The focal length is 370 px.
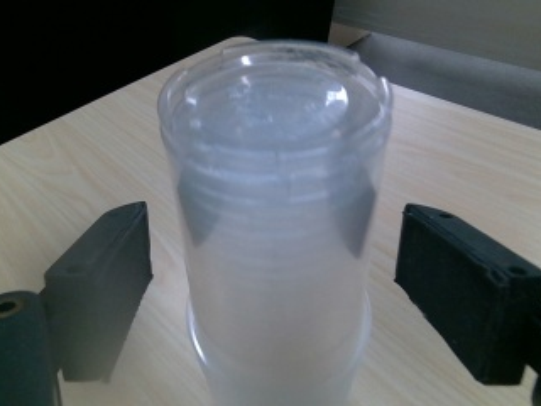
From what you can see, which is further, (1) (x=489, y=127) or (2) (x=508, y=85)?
(2) (x=508, y=85)

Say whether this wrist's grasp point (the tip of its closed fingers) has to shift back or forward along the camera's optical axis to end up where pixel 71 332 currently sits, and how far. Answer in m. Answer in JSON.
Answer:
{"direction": "back", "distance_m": 0.045}

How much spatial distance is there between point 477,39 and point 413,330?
1665 millimetres

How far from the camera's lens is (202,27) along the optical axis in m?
0.884

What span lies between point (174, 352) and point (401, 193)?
0.723ft

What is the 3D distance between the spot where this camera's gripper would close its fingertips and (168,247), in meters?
0.193

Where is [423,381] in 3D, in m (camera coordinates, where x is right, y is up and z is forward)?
(0.086, -0.101, 0.215)

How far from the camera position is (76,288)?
0.066 meters

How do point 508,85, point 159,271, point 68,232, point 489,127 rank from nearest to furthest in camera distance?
point 159,271 → point 68,232 → point 489,127 → point 508,85

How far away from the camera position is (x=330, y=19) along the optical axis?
126.4 cm

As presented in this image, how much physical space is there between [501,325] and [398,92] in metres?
0.412

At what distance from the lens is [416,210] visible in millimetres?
100

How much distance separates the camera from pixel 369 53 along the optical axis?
1955 millimetres

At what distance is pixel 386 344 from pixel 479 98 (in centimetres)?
164.2

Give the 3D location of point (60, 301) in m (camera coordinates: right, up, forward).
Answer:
(-0.039, -0.019, 0.065)

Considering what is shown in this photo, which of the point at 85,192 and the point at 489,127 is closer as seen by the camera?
the point at 85,192

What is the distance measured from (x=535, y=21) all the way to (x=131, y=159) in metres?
1.573

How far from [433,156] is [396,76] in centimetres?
157.4

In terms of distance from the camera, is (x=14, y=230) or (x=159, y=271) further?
(x=14, y=230)

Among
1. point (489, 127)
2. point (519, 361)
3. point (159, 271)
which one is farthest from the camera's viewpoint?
point (489, 127)

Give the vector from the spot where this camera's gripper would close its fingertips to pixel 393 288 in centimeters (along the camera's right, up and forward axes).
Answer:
(8.3, -5.2, 14.5)

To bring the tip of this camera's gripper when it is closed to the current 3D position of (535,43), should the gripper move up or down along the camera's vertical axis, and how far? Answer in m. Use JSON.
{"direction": "up", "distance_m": 0.581}

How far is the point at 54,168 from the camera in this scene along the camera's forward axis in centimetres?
36.4

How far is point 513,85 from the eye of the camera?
159.6 centimetres

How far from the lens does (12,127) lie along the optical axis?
0.690 m

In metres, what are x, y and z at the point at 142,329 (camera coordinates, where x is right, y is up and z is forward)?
(-0.085, -0.084, 0.238)

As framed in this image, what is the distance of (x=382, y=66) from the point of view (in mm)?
1838
